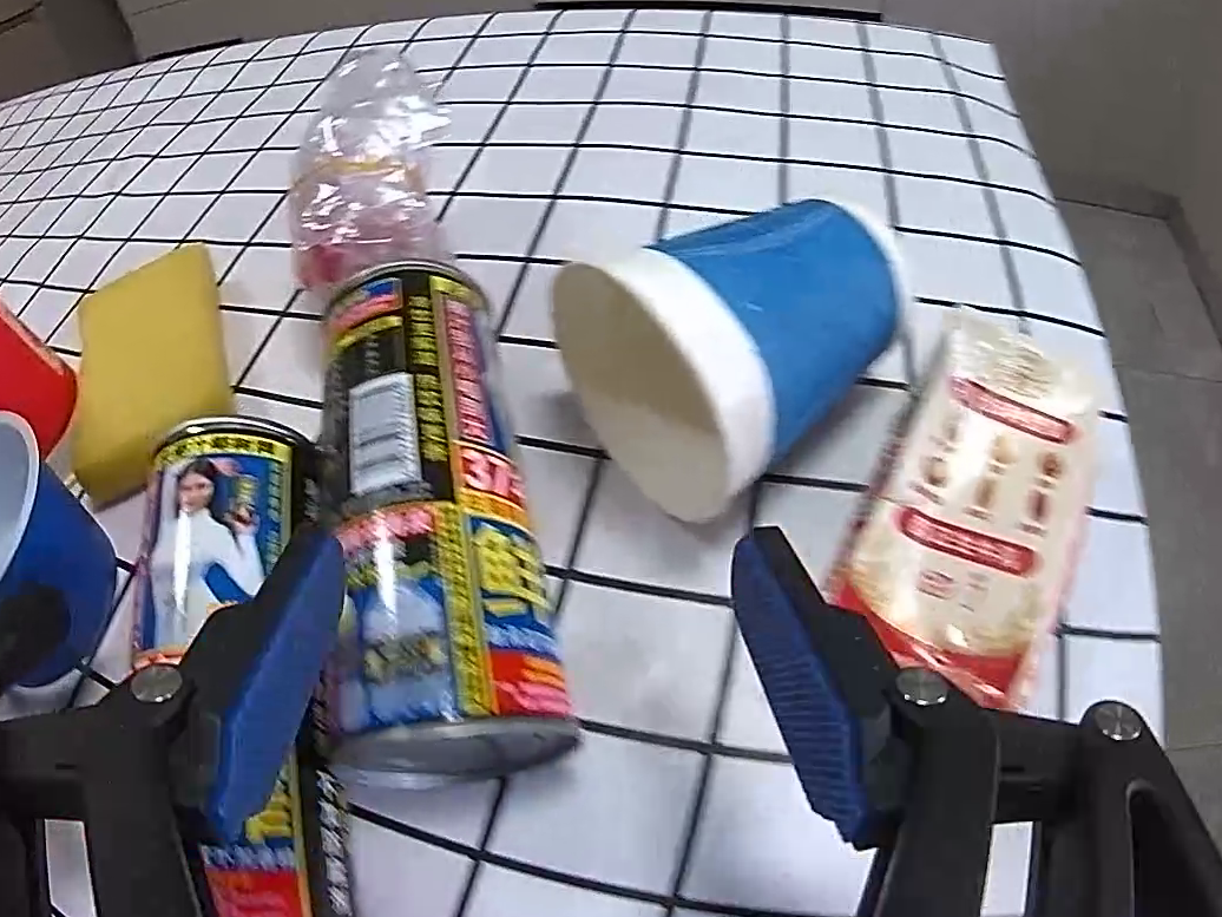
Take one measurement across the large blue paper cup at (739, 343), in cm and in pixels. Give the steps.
Actual span: about 5.7 cm
Edges: (709, 228), (772, 463)
Span in pixels = sqrt((772 - 709)^2 + (463 - 228)^2) = 243 px
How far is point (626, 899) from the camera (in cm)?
12.4
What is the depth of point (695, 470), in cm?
16.2
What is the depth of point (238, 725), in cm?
7.0
